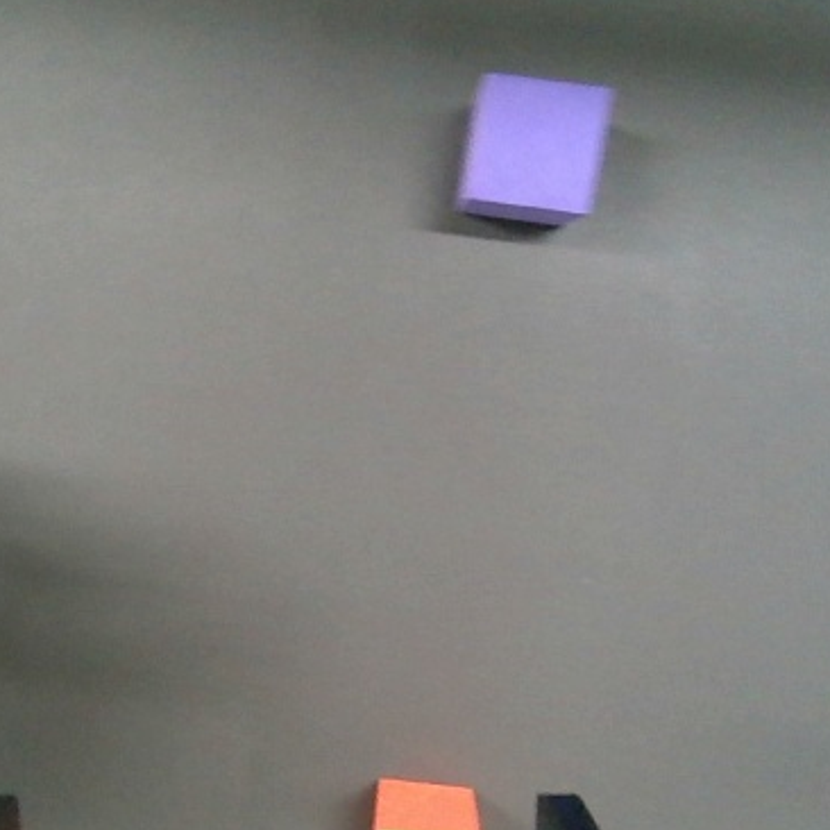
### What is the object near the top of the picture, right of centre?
It is a purple block.

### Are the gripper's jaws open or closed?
Open

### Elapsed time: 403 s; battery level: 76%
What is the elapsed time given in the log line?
403 s

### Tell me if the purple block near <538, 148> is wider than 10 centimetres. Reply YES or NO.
NO

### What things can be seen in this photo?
Two blocks, gripper tips and a grey surface

